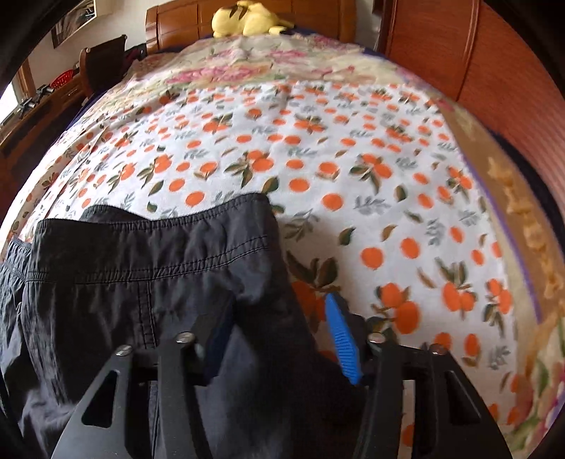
The image puts pixel x=421, y=276 at a depth of 15.6 centimeters.
From the lens, pixel x=244, y=152 is about 24.6 centimeters away.
Along the camera's viewing axis, pixel x=182, y=367 is 5.8 centimeters out.
The distance of pixel x=212, y=181 from pixel x=182, y=367 is about 19.8 centimeters.
Straight-line distance, pixel x=156, y=77 to pixel x=345, y=362: 104.1 centimeters.
Along the camera's viewing axis, pixel x=212, y=181 is 22.0 centimeters out.
In camera coordinates, pixel x=129, y=325 has a depth of 12.8 centimeters.
In the real scene, pixel x=421, y=276 and pixel x=244, y=152 are separated by 23.2 centimeters, point to point.
